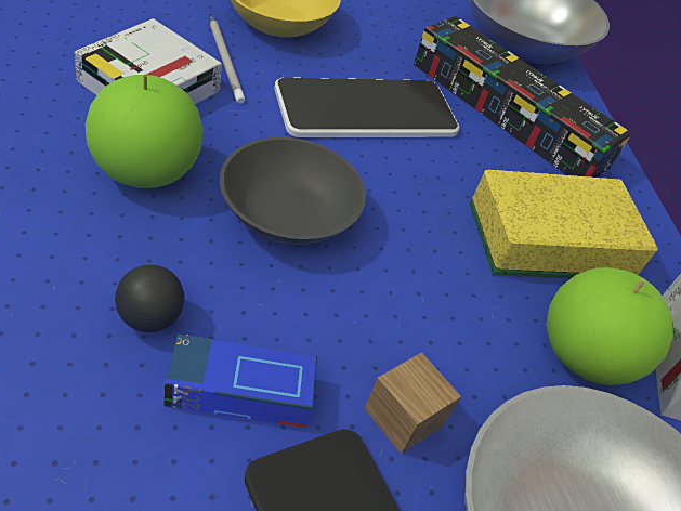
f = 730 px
1. For this image, determine the depth of the bowl at pixel (291, 190).
53.6 cm
2. For this image, determine the depth of the cube at pixel (411, 402).
39.9 cm
3. For this image, determine the depth of pixel (439, 33).
65.7 cm
4. For this image, determine the depth of the phone at pixel (364, 108).
61.4 cm
5. For this image, determine the depth of the box at pixel (520, 99).
62.1 cm
6. For this image, determine the depth of pixel (645, 383).
48.6 cm
7. If I drew a straight line from pixel (649, 489) to the box at pixel (520, 99), how long would it be?
33.3 cm
8. Give me the depth of pixel (624, 190).
56.1 cm
